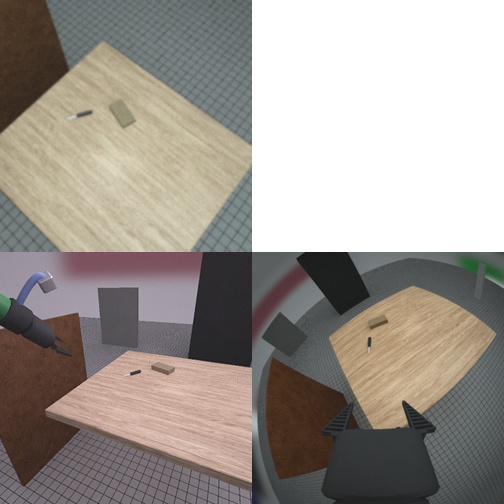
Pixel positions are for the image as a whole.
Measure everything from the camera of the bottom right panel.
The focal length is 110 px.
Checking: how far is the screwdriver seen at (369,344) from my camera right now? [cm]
46.6 cm.
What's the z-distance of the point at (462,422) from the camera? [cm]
71.8 cm.
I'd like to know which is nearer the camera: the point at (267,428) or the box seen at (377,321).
The point at (267,428).
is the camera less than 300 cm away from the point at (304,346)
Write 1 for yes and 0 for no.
1
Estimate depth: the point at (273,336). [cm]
151.5 cm.
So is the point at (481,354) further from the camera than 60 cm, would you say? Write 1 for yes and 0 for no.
0
